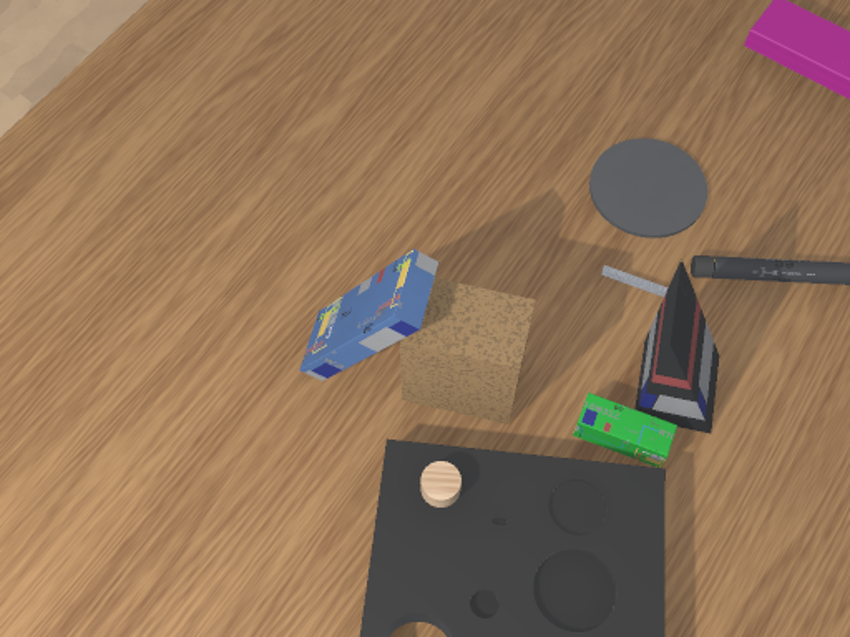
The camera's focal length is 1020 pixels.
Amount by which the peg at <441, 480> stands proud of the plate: 16 millimetres
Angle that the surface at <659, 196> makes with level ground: 0 deg
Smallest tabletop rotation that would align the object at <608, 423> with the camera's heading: 68 deg
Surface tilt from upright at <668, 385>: 0 deg
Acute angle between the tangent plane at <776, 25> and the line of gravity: 90 deg
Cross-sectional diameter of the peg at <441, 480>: 25 millimetres
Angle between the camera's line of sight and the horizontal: 63 deg
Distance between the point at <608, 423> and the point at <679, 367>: 73 millimetres
